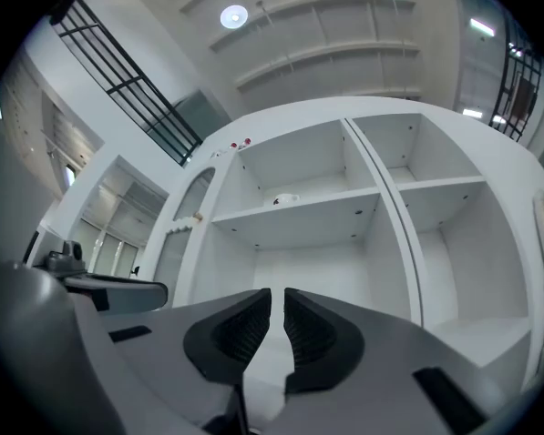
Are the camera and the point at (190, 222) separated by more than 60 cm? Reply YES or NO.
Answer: NO.
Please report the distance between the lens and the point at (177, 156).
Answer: I'd say 181.9 cm.
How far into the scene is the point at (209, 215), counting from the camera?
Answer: It's 35.5 cm away.
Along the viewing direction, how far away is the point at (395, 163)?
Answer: The camera is 42.5 cm from the point at (395, 163).
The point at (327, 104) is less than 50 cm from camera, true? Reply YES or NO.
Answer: NO.
